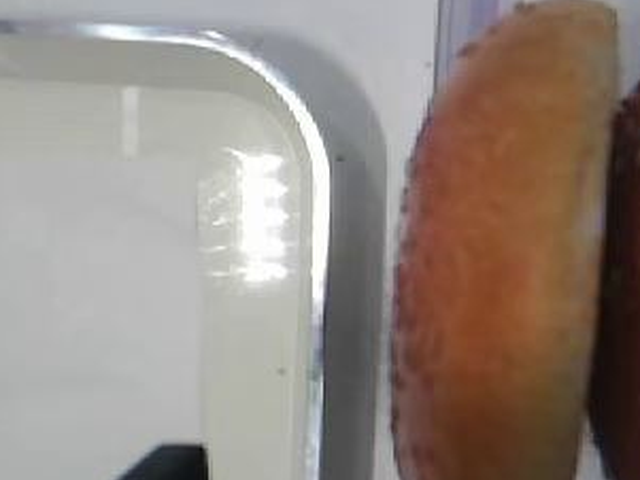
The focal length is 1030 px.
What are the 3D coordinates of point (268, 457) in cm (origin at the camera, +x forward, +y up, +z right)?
(23.6, -4.9, -1.2)

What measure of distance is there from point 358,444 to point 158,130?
0.08 meters

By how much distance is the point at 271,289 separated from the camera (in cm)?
23.2

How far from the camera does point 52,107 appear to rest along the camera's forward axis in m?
0.24

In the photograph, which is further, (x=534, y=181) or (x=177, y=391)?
(x=177, y=391)

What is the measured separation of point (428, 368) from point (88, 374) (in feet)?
0.43

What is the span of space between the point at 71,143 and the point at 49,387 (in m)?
0.06

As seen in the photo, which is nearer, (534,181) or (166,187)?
(534,181)

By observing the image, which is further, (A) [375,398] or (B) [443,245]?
(A) [375,398]

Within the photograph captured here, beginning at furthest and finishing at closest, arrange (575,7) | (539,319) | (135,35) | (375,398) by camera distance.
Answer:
(375,398) → (135,35) → (575,7) → (539,319)

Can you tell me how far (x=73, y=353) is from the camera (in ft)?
0.79

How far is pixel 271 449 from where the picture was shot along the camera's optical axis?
9.27 inches

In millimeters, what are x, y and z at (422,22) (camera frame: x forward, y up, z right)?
(221, 46, 22)

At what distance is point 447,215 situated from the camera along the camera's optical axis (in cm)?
12.9

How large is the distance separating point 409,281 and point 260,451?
11.2cm

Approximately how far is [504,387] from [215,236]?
0.12 meters

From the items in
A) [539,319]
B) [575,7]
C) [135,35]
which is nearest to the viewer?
[539,319]

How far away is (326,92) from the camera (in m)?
0.23

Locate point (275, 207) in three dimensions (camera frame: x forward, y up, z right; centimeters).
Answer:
(23.0, 0.7, -1.0)

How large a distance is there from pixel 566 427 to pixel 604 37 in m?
0.05

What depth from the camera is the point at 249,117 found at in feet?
0.75

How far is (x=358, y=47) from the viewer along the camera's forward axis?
22.5cm

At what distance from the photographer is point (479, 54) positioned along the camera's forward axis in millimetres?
140
